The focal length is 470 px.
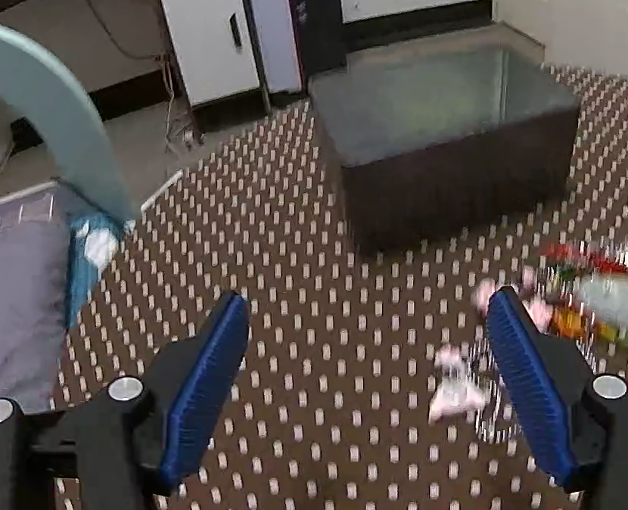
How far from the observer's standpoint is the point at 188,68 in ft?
4.886

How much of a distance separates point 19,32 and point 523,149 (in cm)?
228.5

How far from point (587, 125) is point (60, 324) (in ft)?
2.089

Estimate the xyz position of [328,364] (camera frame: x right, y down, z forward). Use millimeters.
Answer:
(6, 52, 218)

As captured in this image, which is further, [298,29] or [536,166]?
[298,29]

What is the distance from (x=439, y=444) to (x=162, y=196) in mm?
251

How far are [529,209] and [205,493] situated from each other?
9.23 inches

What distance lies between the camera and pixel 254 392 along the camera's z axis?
0.214 meters

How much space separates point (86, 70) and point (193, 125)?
2.591ft

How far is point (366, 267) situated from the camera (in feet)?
0.839

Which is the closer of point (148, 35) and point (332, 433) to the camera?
point (332, 433)

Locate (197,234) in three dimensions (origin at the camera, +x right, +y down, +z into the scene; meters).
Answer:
(-0.075, -0.012, 0.296)

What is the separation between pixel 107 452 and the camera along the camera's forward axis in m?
0.064

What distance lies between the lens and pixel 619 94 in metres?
0.334

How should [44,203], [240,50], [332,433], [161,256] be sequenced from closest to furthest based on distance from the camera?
[332,433] → [161,256] → [44,203] → [240,50]

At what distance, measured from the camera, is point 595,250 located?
22.9cm

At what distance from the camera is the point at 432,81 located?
0.256 metres

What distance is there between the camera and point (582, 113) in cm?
32.1

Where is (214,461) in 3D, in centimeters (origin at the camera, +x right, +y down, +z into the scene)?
(-4.6, 9.3, 19.2)

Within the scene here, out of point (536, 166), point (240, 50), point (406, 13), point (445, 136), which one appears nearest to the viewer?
point (445, 136)

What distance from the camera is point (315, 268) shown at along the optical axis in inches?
10.27

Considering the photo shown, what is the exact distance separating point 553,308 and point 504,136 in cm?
9.1

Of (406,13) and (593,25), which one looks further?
(406,13)
